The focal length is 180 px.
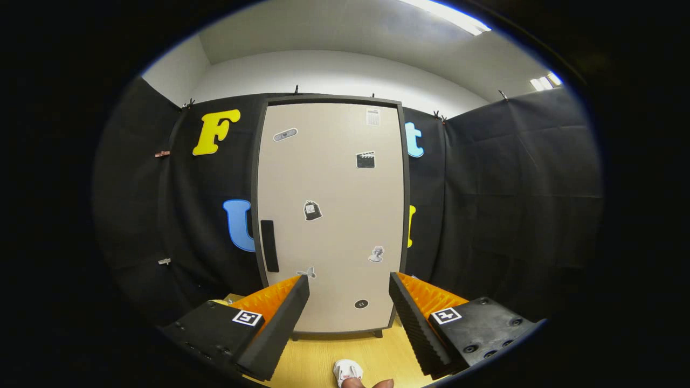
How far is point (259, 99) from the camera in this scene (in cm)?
83.7

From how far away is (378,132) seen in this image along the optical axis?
40.6 cm

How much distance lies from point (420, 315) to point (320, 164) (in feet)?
1.21

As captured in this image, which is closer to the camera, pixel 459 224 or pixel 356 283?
pixel 356 283

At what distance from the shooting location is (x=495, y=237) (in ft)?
2.36

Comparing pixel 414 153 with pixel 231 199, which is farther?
pixel 414 153

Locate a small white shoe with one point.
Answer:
(347, 371)

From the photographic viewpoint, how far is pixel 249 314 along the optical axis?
6.7cm

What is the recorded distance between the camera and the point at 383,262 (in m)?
0.42

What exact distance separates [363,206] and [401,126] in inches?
10.16

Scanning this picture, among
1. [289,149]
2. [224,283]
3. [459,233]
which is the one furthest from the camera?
[459,233]

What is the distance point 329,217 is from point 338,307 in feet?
0.96

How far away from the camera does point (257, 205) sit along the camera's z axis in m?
0.37

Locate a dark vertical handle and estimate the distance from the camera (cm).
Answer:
[269,246], 36.9 cm

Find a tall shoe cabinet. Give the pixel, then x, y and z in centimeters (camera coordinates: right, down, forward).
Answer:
[332,215], at (-3.8, 3.8, 39.4)

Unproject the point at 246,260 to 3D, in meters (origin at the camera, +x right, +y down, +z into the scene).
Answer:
(-0.555, 0.370, 0.793)

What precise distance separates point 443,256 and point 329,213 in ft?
3.54

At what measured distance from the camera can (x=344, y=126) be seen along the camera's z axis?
15.45 inches

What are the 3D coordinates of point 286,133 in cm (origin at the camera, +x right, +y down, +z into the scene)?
(-14.8, -18.4, 37.2)

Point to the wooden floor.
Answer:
(317, 358)

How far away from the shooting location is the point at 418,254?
1.15 m
